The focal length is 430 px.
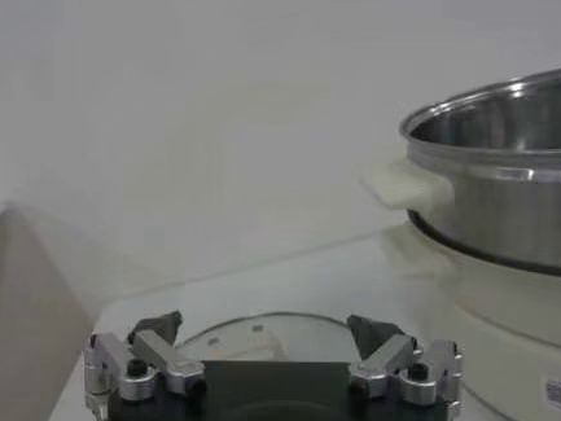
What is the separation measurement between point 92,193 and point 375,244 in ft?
1.372

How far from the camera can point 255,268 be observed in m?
0.650

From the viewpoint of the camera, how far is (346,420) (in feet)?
0.404

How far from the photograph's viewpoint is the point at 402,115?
619 mm

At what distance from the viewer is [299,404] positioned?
5.14 inches

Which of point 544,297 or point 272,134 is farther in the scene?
point 272,134

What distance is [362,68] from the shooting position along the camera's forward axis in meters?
0.590

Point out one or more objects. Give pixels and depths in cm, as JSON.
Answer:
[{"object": "steamer", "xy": [559, 172], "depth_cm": 22.7}, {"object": "cover", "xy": [223, 333], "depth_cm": 50.5}]

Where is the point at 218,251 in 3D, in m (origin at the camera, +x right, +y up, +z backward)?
(-0.096, -0.063, -0.648)

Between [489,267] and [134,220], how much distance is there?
486mm

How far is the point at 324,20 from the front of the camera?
1.852 ft

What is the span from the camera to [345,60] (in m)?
0.584

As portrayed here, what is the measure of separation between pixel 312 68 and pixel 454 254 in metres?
0.367

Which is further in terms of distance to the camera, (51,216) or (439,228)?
(51,216)

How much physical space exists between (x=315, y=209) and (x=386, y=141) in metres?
0.141

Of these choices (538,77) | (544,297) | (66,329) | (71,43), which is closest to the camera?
(544,297)

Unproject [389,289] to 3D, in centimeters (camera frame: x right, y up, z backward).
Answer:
(13.2, -9.7, -53.0)

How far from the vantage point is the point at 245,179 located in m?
0.618
